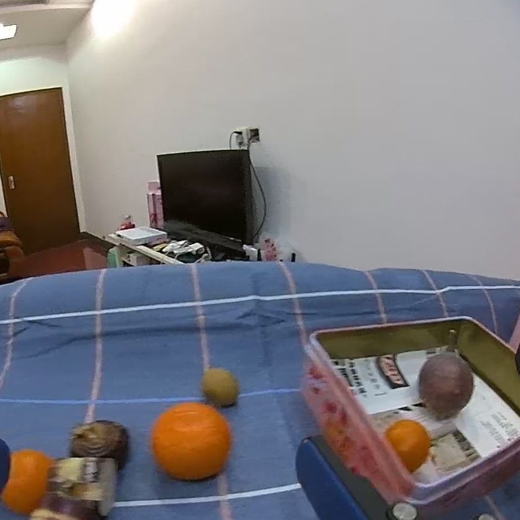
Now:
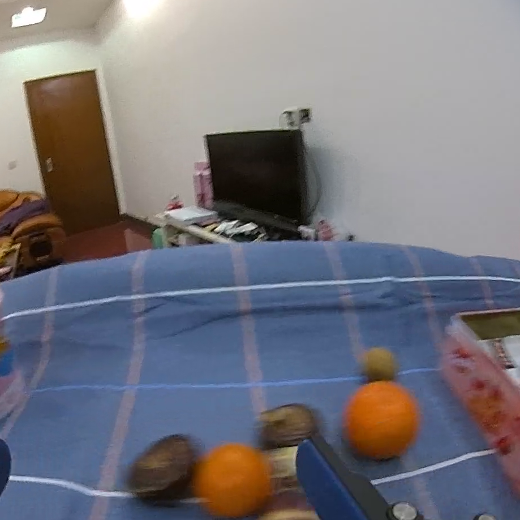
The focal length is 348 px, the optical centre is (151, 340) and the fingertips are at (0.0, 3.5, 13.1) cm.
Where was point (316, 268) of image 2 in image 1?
[178, 290]
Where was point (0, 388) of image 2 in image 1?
out of view
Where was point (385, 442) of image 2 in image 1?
[185, 463]
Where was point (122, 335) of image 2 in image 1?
out of view
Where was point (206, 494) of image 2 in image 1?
[4, 490]
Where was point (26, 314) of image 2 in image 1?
out of view
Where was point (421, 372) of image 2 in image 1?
[275, 392]
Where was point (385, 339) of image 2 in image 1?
[241, 359]
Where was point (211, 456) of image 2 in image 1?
[13, 459]
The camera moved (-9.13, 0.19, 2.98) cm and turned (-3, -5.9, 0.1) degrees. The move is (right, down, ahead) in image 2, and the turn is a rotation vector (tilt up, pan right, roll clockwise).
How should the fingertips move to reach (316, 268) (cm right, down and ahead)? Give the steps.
Match in image 1: (178, 290)
Lens distortion: too large to triangulate
Depth by eye: about 27.3 cm
Right of the camera: about 14.4 cm
Down from the camera: about -6.3 cm
Offset = (right, down, depth) - fingertips = (14.4, -6.3, 27.3) - (0.0, 3.5, 13.1) = (14.4, -9.8, 14.2) cm
If I closed now, would that point be between the fingertips? no
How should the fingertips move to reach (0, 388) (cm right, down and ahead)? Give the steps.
Match in image 1: out of view, so can't triangulate
Depth by eye: about 24.0 cm
Right of the camera: about -11.2 cm
Down from the camera: about 3.6 cm
Offset = (right, down, depth) - fingertips = (-11.2, 3.6, 24.0) - (0.0, 3.5, 13.1) = (-11.2, 0.1, 10.9) cm
If I closed now, would that point be between the fingertips? no
